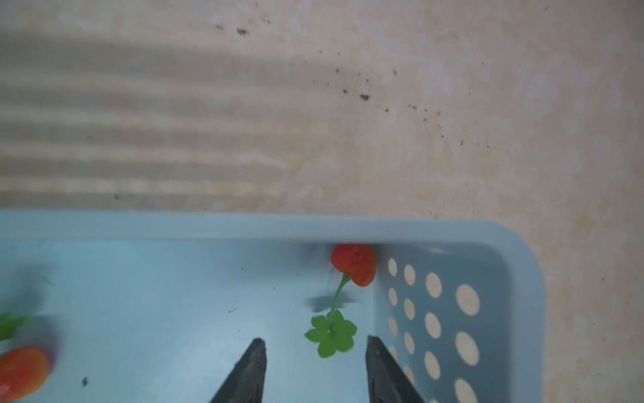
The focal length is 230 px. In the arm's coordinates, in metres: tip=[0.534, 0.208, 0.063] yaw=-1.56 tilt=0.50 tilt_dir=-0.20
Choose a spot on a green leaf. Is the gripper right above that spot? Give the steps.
Green leaf: at (318, 321)
Going straight down, the gripper lands at: (313, 307)
Error right in the image ≈ 0.003 m
Error up in the image ≈ -0.007 m
Image right, in the arm's axes = (cos(yaw), sin(yaw)) = (cos(-1.56), sin(-1.56)) = (0.011, -1.000)
Image up, in the arm's axes = (-sin(yaw), cos(yaw)) = (1.000, 0.011)
Move = error right × image right + error up × image up = 0.003 × (0.011, -1.000) + (-0.007) × (1.000, 0.011) = (-0.007, -0.003) m
Target = tip + move = (0.534, 0.208) + (-0.007, -0.003) = (0.527, 0.205) m
Length of the move = √((-0.007)² + (-0.003)²) = 0.008 m
Lined up (within 0.02 m)? 0.008 < 0.02, so yes
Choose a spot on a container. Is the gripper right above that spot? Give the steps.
Container: at (151, 294)
Going straight down, the gripper lands at: (313, 307)
Error right in the image ≈ -0.086 m
Error up in the image ≈ 0.009 m
Image right, in the arm's axes = (cos(yaw), sin(yaw)) = (cos(-1.56), sin(-1.56)) = (0.011, -1.000)
Image up, in the arm's axes = (-sin(yaw), cos(yaw)) = (1.000, 0.011)
Move = error right × image right + error up × image up = -0.086 × (0.011, -1.000) + 0.009 × (1.000, 0.011) = (0.008, 0.086) m
Target = tip + move = (0.534, 0.208) + (0.008, 0.086) = (0.542, 0.294) m
Length of the move = √(0.008² + 0.086²) = 0.086 m
Lined up (within 0.02 m)? 0.086 ≥ 0.02, so no
